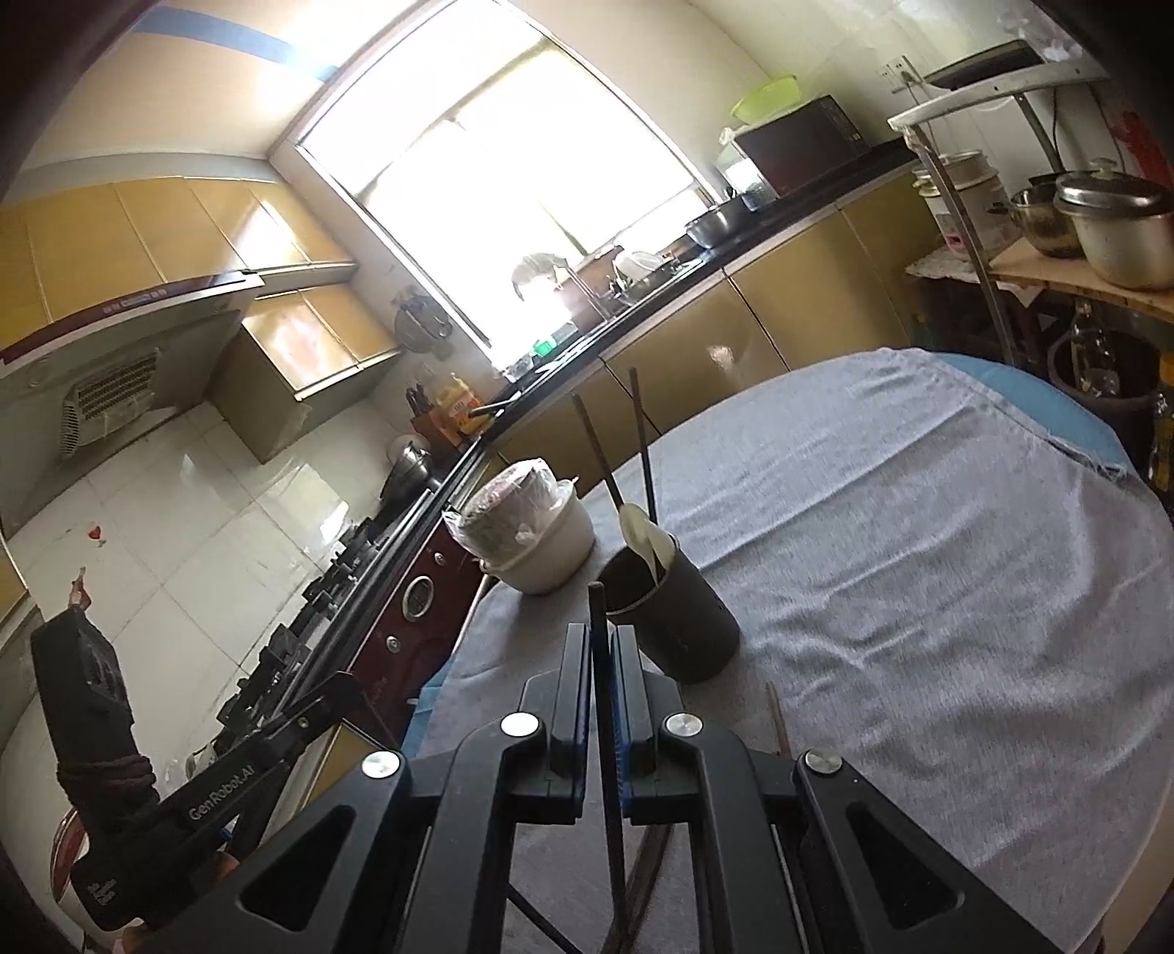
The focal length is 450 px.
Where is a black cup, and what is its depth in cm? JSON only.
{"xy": [687, 630], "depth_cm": 31.3}
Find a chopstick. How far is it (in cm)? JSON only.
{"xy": [613, 488], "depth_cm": 36.0}
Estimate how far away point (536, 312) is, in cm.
171.5
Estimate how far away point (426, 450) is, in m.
1.642
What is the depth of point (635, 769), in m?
0.071
